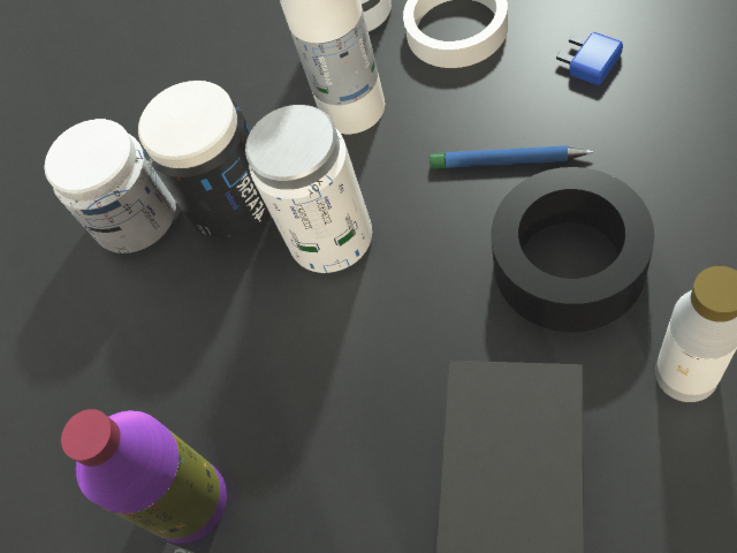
Work out how far the jar at <203, 157> is from the camera's viewpoint.
Answer: approx. 24.7 in
What's the distance between the point at <511, 218> and the bottle at <700, 336>?
Answer: approx. 6.8 in
How far away from the viewer does the point at <666, 365> sit?
Answer: approx. 22.2 in
